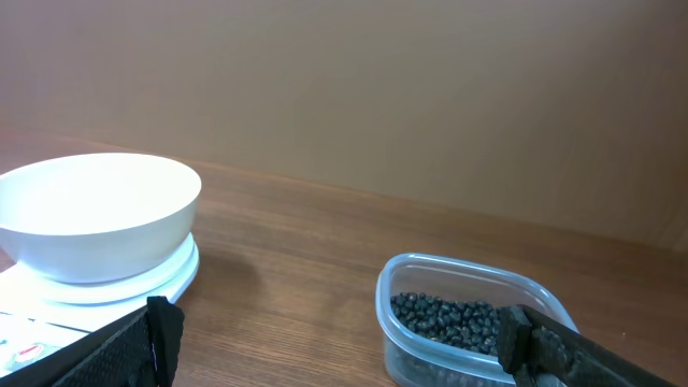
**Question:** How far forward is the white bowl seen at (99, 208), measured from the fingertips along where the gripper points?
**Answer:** Approx. 10.4 inches.

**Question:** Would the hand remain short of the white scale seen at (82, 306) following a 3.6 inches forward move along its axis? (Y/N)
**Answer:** Y

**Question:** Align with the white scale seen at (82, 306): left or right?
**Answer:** That's left.

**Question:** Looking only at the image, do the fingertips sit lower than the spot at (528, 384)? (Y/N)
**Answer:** N.

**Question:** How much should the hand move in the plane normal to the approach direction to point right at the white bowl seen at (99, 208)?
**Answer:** The gripper should go 10.5 inches to the left and 4.0 inches down.

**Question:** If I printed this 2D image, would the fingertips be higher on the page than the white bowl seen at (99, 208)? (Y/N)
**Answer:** N.

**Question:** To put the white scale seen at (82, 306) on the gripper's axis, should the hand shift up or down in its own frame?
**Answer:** Shift down.

